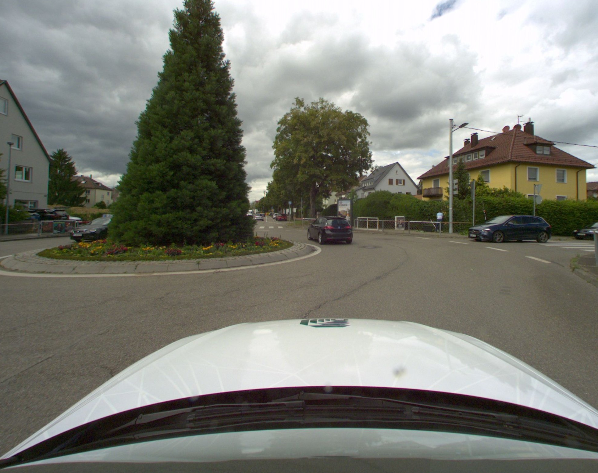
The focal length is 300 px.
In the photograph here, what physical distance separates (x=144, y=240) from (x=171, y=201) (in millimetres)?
1720

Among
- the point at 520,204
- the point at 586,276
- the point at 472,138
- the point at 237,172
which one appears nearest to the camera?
the point at 586,276

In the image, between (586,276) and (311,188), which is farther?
(311,188)

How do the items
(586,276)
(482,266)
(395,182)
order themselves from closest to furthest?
(586,276) < (482,266) < (395,182)

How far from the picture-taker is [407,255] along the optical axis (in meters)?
10.8

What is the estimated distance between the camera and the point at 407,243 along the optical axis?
15.0 meters

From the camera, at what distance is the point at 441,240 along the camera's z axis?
650 inches

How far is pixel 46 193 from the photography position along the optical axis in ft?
105

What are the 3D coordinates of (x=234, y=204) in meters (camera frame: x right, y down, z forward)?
(-2.54, -1.32, 12.00)

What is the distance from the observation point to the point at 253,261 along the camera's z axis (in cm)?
936

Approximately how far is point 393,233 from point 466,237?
4.65m

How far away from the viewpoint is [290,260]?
9.95 m

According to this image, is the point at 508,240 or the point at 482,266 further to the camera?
the point at 508,240

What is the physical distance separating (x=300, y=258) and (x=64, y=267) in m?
6.54

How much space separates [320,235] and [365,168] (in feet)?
77.6

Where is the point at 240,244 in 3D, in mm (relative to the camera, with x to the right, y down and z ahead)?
(-2232, 274, 11803)

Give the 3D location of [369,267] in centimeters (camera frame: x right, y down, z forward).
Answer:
(203, 86, 842)

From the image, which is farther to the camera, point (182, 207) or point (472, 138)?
point (472, 138)

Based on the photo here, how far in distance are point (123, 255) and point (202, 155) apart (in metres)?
4.46

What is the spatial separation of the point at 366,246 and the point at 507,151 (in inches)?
998

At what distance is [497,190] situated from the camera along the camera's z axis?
24.8 meters

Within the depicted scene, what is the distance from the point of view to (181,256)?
9.23 meters

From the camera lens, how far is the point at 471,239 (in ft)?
57.7
